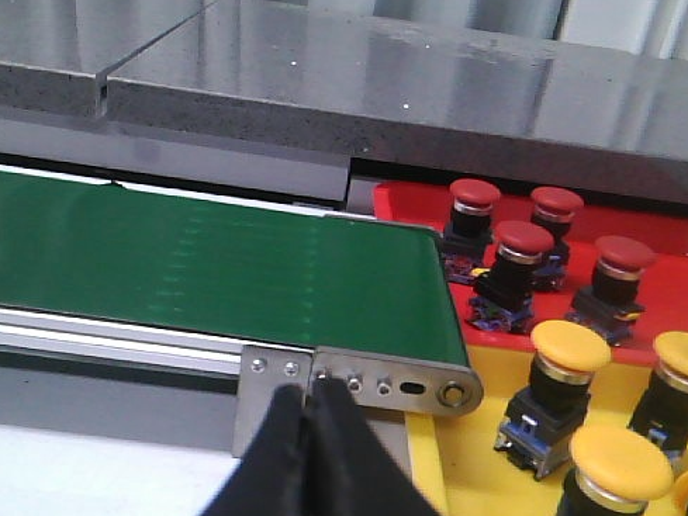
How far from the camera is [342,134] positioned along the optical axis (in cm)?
59.7

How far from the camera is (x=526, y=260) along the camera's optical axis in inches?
17.80

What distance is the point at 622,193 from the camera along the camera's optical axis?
61.9 cm

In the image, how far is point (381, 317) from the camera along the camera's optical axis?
358 millimetres

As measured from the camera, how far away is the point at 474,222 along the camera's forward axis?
1.712 feet

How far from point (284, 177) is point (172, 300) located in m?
0.31

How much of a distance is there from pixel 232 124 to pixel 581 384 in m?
0.37

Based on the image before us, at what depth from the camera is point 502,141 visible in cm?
59.8

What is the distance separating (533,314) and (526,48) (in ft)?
2.09

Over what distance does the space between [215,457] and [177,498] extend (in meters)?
0.03

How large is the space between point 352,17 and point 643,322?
2.374ft

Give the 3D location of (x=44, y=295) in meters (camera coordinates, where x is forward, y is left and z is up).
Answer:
(0.326, 0.144, -0.018)

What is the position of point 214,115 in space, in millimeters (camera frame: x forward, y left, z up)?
(592, 112, 123)

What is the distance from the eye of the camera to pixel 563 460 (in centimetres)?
37.9

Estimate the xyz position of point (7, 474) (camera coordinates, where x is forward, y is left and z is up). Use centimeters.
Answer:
(31.9, 15.7, -10.1)

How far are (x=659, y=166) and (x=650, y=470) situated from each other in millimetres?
396

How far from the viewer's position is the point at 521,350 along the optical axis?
1.383ft

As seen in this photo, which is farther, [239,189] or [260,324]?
[239,189]

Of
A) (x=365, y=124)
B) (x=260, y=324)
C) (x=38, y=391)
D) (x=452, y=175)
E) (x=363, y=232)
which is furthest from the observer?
(x=452, y=175)

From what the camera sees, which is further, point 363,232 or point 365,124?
point 365,124

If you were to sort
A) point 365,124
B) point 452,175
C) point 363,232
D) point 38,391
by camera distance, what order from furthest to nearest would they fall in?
point 452,175
point 365,124
point 363,232
point 38,391

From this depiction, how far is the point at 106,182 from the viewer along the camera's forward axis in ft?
2.05

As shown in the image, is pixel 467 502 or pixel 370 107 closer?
pixel 467 502
